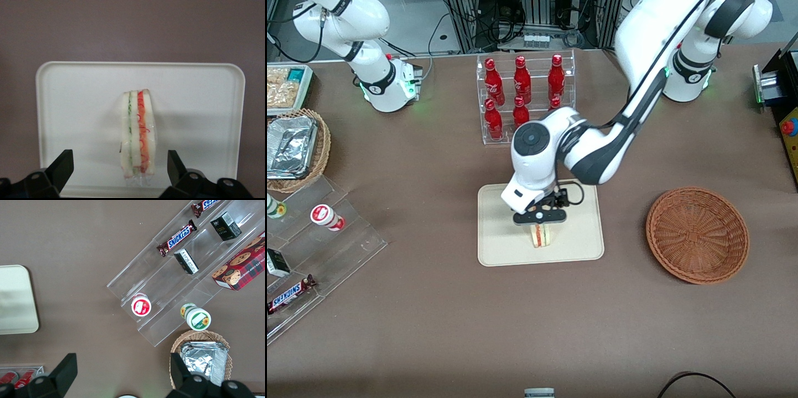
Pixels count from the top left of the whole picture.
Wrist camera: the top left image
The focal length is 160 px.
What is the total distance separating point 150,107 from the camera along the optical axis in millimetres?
273

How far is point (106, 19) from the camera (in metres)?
0.288

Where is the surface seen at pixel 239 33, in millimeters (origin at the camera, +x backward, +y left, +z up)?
(-282, -188, 121)

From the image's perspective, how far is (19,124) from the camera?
313 millimetres

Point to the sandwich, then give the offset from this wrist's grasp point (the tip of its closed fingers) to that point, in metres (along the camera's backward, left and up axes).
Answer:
[138,133], offset (-0.073, -0.020, 0.004)

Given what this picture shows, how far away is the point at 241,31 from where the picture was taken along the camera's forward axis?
0.282m

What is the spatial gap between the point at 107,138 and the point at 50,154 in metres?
0.119

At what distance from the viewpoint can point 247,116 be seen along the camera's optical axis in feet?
0.973

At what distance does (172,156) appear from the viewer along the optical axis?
13.1 cm

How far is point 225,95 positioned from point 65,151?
0.279 metres

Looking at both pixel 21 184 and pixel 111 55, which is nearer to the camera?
pixel 21 184

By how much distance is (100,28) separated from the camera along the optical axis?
289 millimetres

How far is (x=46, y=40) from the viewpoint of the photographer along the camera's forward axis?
295mm

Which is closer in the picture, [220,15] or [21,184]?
[21,184]

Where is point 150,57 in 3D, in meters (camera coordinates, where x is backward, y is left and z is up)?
(-0.291, -0.031, 0.080)

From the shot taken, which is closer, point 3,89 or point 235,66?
point 235,66

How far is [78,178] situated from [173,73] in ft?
0.904

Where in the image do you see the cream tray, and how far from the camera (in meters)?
(75,103), 0.303 meters

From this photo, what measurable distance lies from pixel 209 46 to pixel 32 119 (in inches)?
14.18
